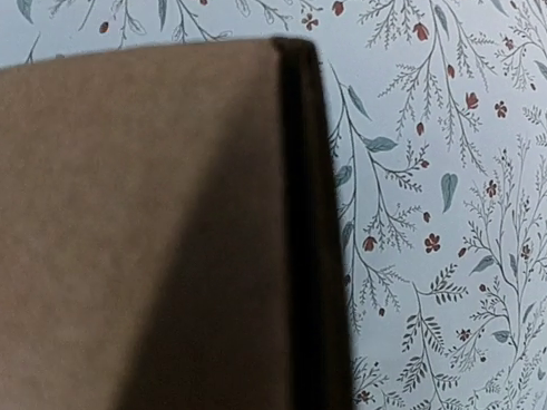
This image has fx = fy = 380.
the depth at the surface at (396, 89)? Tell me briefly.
About 26.6 cm.
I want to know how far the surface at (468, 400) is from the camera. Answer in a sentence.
The depth is 33.1 cm.
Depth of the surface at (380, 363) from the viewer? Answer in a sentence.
The depth is 29.1 cm.
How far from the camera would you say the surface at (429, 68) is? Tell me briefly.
27.2 cm or so.
